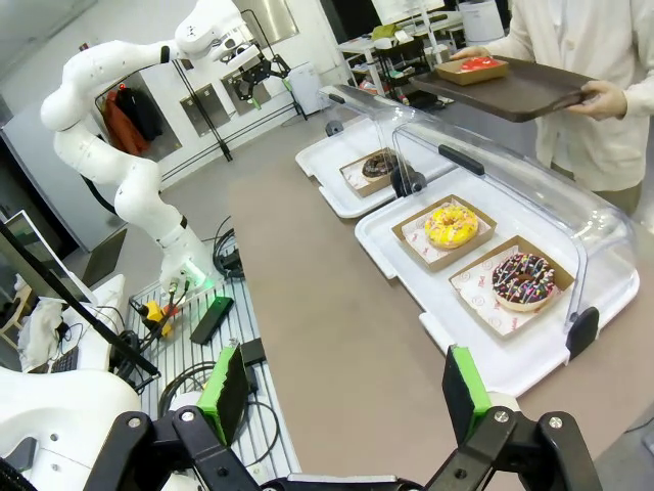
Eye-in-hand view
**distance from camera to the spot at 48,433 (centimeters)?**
roughly 28.0 cm

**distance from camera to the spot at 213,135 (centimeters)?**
roughly 392.9 cm

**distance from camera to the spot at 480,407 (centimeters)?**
roughly 10.1 cm

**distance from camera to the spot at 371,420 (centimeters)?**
roughly 45.0 cm

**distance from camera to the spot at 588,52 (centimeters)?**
roughly 47.9 cm

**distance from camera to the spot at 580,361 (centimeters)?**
roughly 38.2 cm

